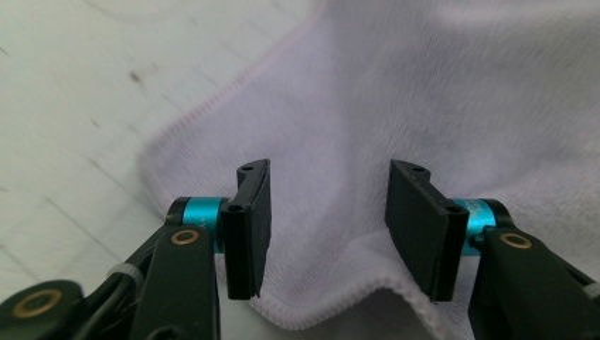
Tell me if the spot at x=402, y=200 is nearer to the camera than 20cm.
yes
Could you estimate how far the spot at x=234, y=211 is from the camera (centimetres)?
about 7.7cm
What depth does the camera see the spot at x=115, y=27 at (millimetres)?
about 179mm
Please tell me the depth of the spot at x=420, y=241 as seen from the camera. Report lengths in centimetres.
about 8.6cm
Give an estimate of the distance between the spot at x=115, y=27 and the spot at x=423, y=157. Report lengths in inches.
about 7.3in
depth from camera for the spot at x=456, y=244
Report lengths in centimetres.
about 7.5cm
